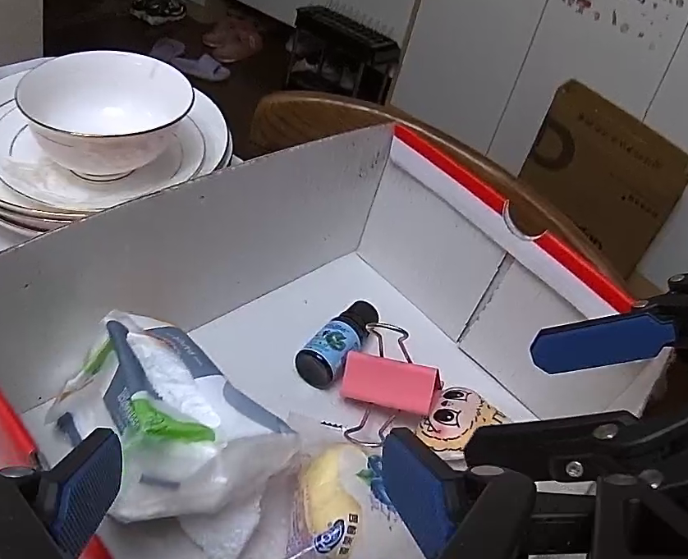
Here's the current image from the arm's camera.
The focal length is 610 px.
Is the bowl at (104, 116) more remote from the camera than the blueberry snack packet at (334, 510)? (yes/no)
Yes
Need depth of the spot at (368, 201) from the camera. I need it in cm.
40.6 cm
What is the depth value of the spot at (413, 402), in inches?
12.4 in
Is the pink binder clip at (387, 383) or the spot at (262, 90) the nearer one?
The pink binder clip at (387, 383)
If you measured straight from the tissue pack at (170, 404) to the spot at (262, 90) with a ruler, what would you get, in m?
2.114 m
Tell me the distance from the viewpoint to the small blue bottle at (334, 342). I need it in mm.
340 mm
